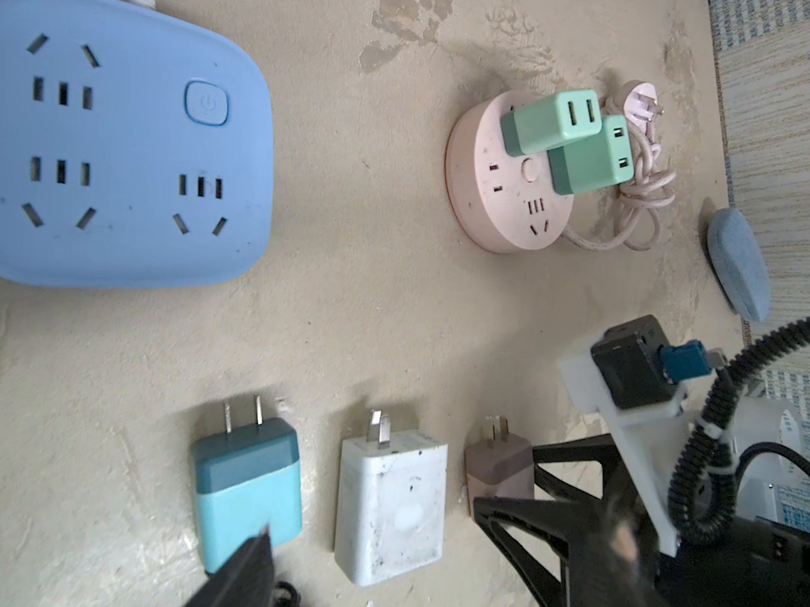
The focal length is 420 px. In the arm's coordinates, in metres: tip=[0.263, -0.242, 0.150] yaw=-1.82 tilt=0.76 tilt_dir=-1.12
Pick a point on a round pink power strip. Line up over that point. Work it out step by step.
Round pink power strip: pixel (512, 213)
Spot straight below the gripper: (268, 375)
Offset right in the picture ≈ 0.146 m
Offset up in the picture ≈ 0.080 m
Picture right, in the arm's axes = (cos(yaw), sin(yaw)) = (cos(-1.82), sin(-1.82)) = (-0.247, -0.969)
Picture up, in the arm's axes = (-sin(yaw), cos(yaw)) = (0.969, -0.247)
Move = offset right * picture right + offset up * picture up = 0.146 * (-0.247, -0.969) + 0.080 * (0.969, -0.247) = (0.041, -0.161) m
Target = tip + move = (0.263, -0.242) + (0.041, -0.161) = (0.304, -0.403) m
Length of the move = sqrt(0.041^2 + (-0.161)^2) = 0.166 m
Already lined up (within 0.02 m)? 0.166 >= 0.02, so no
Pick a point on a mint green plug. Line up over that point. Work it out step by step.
Mint green plug: pixel (559, 119)
Spot straight below the gripper: (268, 375)
Offset right in the picture ≈ 0.151 m
Offset up in the picture ≈ 0.129 m
Picture right, in the arm's axes = (cos(yaw), sin(yaw)) = (cos(-1.82), sin(-1.82)) = (-0.247, -0.969)
Picture up, in the arm's axes = (-sin(yaw), cos(yaw)) = (0.969, -0.247)
Move = offset right * picture right + offset up * picture up = 0.151 * (-0.247, -0.969) + 0.129 * (0.969, -0.247) = (0.088, -0.178) m
Target = tip + move = (0.263, -0.242) + (0.088, -0.178) = (0.351, -0.420) m
Length of the move = sqrt(0.088^2 + (-0.178)^2) = 0.199 m
Already lined up (within 0.02 m)? 0.199 >= 0.02, so no
